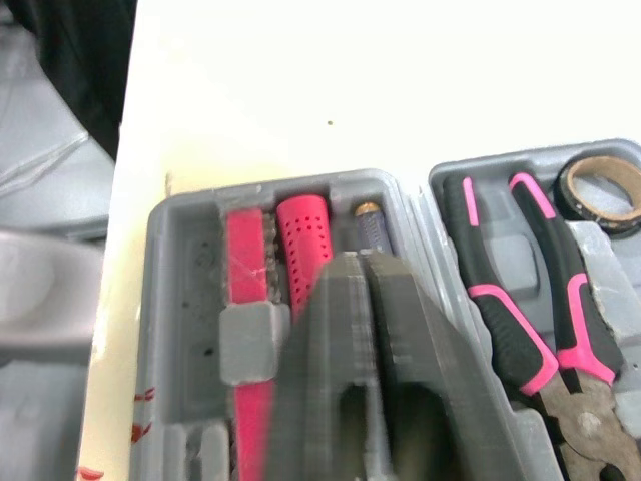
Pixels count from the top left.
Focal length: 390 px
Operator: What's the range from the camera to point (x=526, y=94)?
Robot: approximately 23.7 centimetres
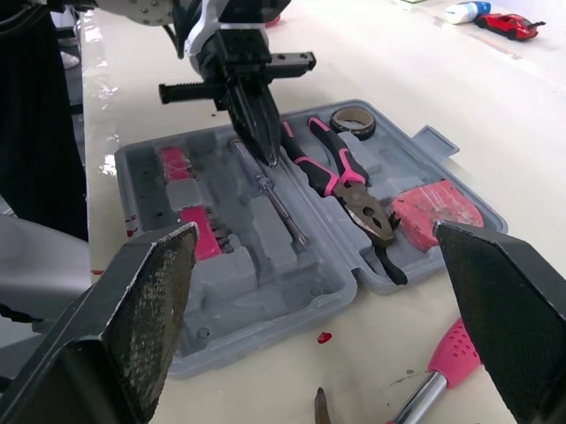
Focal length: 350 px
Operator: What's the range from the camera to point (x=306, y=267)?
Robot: approximately 22.2 centimetres
